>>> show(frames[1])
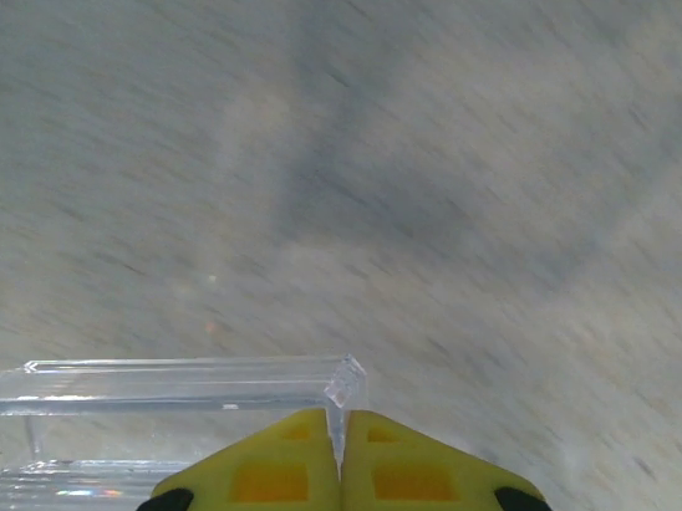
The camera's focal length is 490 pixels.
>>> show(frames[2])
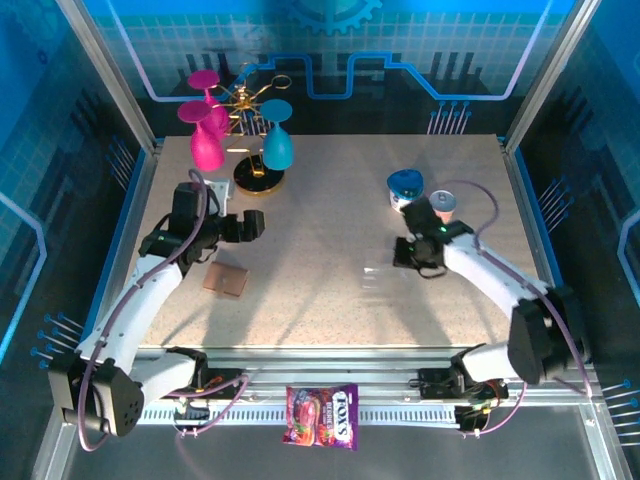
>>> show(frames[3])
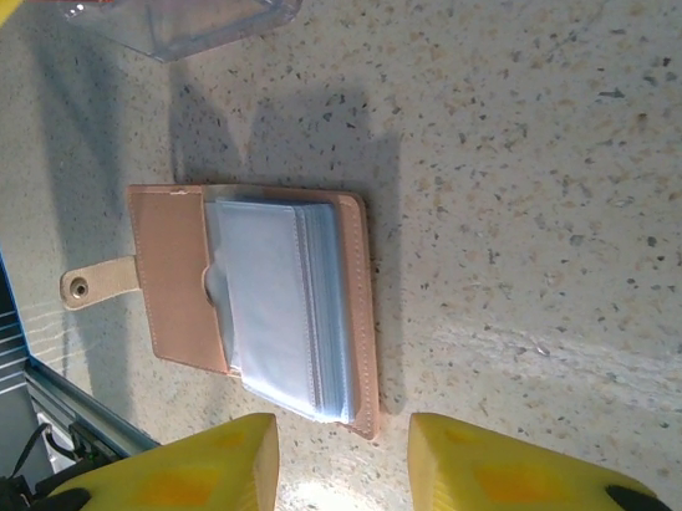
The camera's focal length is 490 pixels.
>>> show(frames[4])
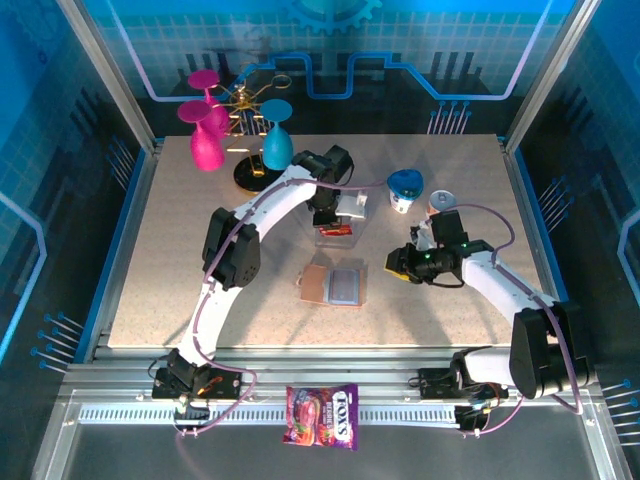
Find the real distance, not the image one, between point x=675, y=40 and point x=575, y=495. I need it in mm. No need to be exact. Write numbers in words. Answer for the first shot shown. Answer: one hundred fifty-two millimetres
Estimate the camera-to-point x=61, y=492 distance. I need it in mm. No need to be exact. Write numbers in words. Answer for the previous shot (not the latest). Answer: sixty-two millimetres
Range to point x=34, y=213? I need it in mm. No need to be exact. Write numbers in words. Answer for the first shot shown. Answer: one hundred eighty-nine millimetres
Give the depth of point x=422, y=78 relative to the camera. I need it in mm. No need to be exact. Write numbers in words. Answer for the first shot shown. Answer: one hundred sixty-two millimetres
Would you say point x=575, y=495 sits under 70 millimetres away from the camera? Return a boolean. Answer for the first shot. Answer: false
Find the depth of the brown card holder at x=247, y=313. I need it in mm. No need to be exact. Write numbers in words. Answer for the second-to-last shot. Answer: two hundred twenty-eight millimetres
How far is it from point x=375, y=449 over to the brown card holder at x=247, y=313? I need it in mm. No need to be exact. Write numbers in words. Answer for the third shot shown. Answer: eighty-four millimetres
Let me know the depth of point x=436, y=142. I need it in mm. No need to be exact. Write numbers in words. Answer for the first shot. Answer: one hundred sixty-three millimetres
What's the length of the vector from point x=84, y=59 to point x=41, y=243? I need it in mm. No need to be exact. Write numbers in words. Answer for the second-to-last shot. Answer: two hundred fifty-one millimetres
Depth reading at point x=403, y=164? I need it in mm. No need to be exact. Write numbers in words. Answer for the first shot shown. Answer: one hundred sixty-five millimetres
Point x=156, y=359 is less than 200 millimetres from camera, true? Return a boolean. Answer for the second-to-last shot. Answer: false
